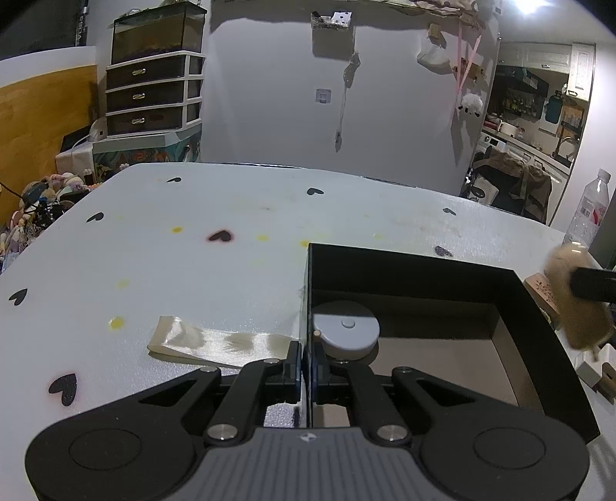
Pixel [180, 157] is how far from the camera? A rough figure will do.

87 centimetres

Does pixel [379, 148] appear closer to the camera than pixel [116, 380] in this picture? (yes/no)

No

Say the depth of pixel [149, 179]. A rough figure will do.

45 centimetres

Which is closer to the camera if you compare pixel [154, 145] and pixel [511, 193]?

Pixel [154, 145]

